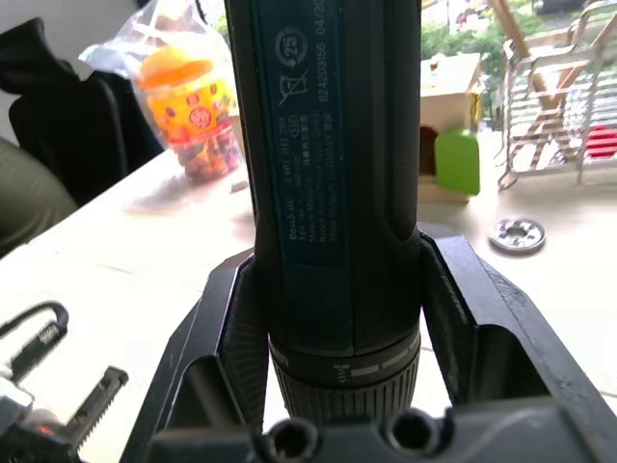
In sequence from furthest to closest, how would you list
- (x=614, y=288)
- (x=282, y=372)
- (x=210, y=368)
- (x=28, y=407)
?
(x=614, y=288) → (x=28, y=407) → (x=282, y=372) → (x=210, y=368)

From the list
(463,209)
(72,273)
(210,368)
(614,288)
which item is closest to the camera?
(210,368)

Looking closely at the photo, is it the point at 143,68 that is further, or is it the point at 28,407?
the point at 143,68

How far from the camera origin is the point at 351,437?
0.160 ft

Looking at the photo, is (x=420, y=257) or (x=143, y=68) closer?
(x=420, y=257)

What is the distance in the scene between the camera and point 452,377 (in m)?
0.067

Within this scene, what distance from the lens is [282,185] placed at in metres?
0.070

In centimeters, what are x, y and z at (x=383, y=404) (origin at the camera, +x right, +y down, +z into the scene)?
(1.7, 4.0, 8.6)

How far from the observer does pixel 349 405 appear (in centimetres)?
8.4

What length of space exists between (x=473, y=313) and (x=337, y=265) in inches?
1.00

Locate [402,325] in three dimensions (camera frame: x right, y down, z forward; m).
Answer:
(0.020, 0.021, 0.080)

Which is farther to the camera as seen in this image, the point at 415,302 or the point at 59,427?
the point at 59,427

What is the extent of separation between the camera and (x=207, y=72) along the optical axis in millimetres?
598

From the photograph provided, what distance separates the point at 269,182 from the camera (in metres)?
0.071

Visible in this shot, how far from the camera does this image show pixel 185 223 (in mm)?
562

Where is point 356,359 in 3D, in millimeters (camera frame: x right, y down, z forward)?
(10, 28, 80)

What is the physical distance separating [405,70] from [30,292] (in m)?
0.597

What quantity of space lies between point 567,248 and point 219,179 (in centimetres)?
52.0

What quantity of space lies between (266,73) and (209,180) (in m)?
0.631

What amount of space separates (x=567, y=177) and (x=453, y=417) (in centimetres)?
46.6

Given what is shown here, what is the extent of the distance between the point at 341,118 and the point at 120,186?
2.540 feet

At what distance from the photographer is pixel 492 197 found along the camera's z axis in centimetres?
42.3

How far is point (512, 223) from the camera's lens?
37.7cm
